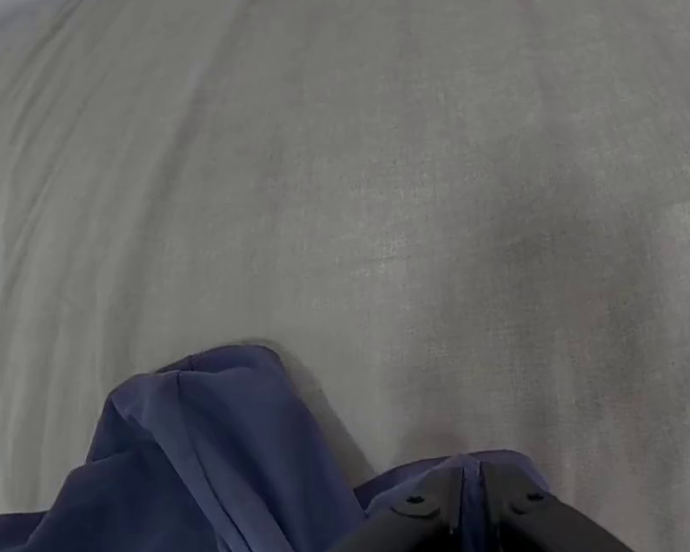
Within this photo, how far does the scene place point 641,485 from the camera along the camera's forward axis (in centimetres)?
13.8

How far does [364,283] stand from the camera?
0.699ft

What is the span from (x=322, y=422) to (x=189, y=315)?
0.09m

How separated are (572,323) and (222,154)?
21.7cm

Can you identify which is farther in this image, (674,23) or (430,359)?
(674,23)

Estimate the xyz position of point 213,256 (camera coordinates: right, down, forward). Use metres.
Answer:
(-0.068, -0.010, 0.251)

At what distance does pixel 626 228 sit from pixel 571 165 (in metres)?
0.04

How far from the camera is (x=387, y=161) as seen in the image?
24.1 cm

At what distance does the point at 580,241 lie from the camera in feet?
0.61

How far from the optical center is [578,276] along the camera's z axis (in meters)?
0.18

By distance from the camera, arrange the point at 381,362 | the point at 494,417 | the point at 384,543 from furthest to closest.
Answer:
1. the point at 381,362
2. the point at 494,417
3. the point at 384,543

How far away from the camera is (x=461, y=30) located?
10.80 inches

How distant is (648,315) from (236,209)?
20.4 centimetres

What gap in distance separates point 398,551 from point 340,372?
12.5 centimetres

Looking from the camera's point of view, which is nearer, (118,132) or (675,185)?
(675,185)

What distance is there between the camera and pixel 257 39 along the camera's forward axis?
345 mm

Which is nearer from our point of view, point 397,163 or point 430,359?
point 430,359

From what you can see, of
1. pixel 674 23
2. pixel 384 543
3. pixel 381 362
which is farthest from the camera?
pixel 674 23

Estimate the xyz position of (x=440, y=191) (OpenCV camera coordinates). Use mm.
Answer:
(43, -39, 221)

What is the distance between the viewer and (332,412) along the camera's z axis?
7.57 inches

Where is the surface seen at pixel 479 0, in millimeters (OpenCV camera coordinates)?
(80, -183, 286)

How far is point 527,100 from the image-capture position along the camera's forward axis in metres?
0.23

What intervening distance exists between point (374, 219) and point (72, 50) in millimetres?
500
